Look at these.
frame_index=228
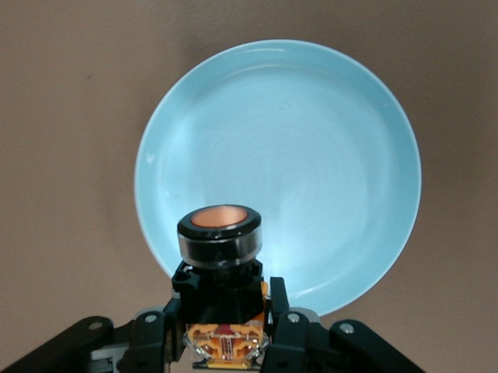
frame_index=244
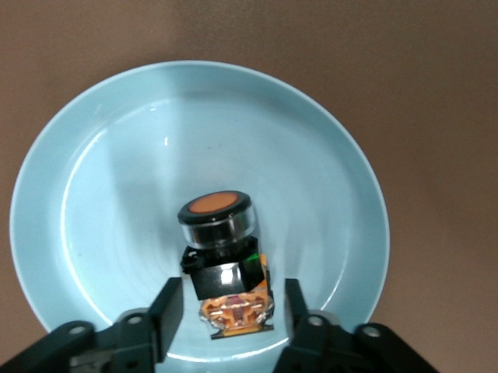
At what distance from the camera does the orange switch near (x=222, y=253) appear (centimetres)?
13.7

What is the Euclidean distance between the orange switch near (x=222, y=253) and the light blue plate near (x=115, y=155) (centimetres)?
7.2

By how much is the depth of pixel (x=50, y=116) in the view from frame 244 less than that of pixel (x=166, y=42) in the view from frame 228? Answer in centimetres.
4.9

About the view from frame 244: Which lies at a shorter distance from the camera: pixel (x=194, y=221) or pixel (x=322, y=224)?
pixel (x=194, y=221)

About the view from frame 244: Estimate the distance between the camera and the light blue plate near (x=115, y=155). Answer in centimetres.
15.0

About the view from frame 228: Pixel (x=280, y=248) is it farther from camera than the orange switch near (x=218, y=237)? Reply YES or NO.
YES.

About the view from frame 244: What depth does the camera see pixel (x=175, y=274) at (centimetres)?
16.8

